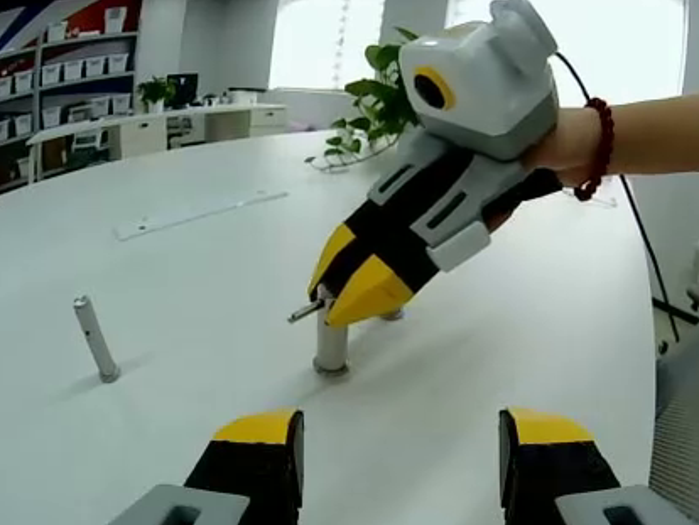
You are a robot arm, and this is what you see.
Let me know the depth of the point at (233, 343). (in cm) Roughly 26.0 centimeters.
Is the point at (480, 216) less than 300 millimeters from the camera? Yep.
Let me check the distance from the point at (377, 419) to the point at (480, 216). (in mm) Roughly 135 millimeters.
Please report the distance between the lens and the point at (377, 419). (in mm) Roughly 205 millimeters.
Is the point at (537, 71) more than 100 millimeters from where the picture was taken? Yep.
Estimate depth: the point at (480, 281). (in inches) Roughly 14.6 inches.
